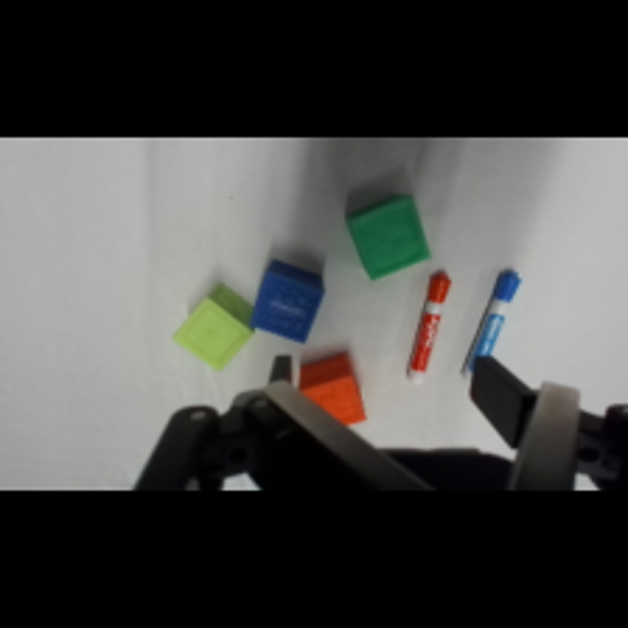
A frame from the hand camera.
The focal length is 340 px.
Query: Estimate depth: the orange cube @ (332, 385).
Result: Around 13.5 inches.
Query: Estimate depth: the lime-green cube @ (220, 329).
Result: Around 12.6 inches.
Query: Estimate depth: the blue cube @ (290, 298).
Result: Around 12.2 inches.
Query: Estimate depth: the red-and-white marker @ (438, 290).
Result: Around 13.8 inches.
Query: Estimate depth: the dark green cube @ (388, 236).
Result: Around 11.6 inches.
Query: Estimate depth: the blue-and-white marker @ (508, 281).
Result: Around 13.7 inches.
